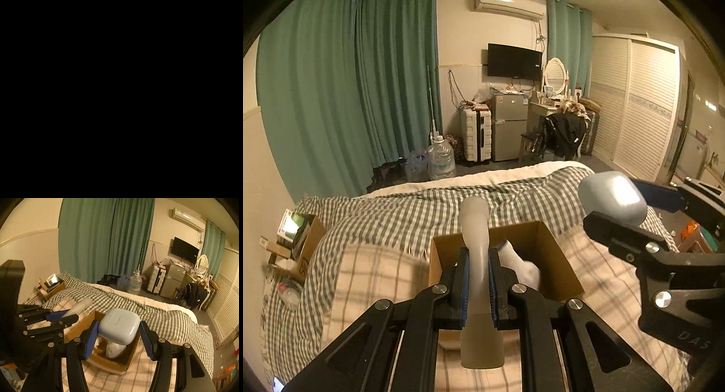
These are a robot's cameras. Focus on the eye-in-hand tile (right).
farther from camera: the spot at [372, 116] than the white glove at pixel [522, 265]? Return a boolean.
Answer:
true
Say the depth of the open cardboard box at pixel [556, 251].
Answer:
29.6cm
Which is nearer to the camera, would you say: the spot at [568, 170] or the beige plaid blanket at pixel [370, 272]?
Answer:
the beige plaid blanket at pixel [370, 272]
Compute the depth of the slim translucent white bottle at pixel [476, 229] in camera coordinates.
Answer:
12.6cm
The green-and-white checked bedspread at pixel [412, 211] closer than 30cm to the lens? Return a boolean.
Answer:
false
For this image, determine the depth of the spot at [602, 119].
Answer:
204.4cm
